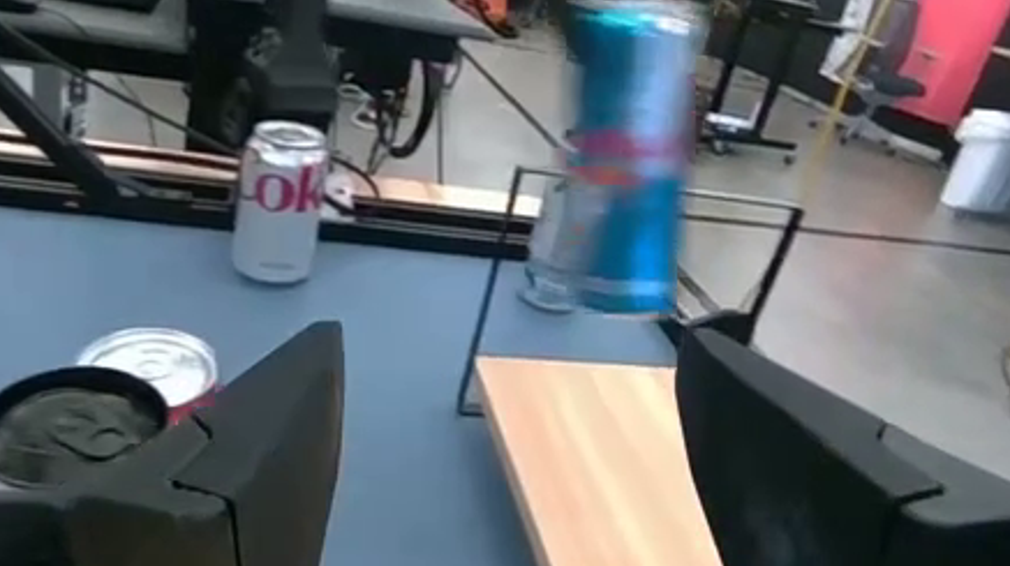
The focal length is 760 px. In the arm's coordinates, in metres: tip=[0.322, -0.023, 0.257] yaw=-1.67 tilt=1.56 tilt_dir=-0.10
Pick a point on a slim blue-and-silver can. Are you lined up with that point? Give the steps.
Slim blue-and-silver can: at (634, 151)
Going straight down, the gripper lands: below the image
Gap right in the image ≈ 0.071 m
Gap up in the image ≈ 0.217 m
Image right, in the arm's axes = (cos(yaw), sin(yaw)) = (cos(-1.67), sin(-1.67)) = (-0.099, -0.995)
Image up, in the arm's axes = (-sin(yaw), cos(yaw)) = (0.995, -0.099)
Move = gap right × image right + gap up × image up = 0.071 × (-0.099, -0.995) + 0.217 × (0.995, -0.099) = (0.209, -0.092) m
New position = tip + move = (0.322, -0.023) + (0.209, -0.092) = (0.531, -0.115) m
Distance to move = √(0.209² + (-0.092)²) = 0.228 m
Lined up (within 0.02 m)? 0.228 ≥ 0.02, so no
